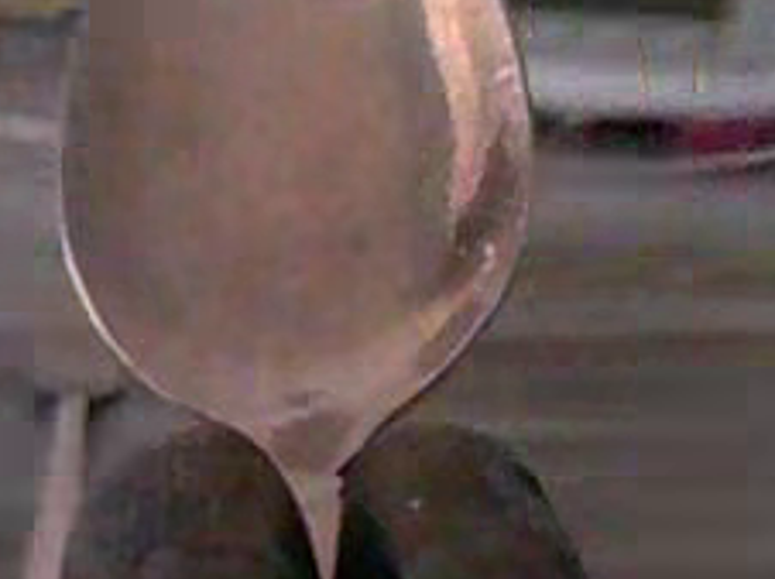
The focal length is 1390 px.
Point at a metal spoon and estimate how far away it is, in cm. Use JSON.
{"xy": [289, 149], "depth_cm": 12.1}
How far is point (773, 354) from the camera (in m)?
0.422
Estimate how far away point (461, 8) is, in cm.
11.8
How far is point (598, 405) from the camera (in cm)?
39.4
